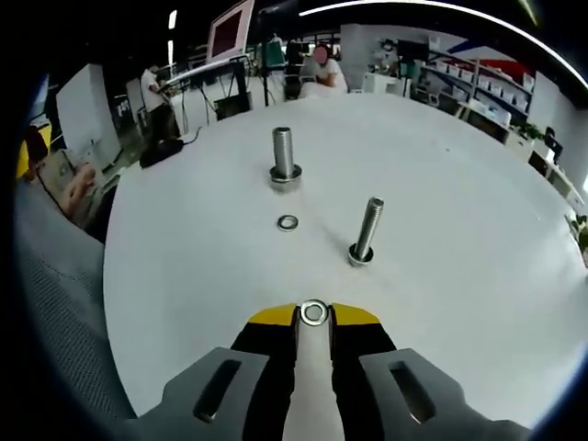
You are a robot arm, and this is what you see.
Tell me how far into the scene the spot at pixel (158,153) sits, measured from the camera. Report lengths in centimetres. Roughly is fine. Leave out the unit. 29
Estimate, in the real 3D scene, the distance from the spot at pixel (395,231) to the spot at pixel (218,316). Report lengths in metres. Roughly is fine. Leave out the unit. 0.16
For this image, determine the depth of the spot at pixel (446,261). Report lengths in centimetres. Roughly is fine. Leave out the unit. 14
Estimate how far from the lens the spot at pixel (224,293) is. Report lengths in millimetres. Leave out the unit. 128
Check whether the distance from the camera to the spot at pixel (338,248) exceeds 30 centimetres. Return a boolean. False
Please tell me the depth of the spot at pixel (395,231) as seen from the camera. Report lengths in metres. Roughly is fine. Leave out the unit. 0.17
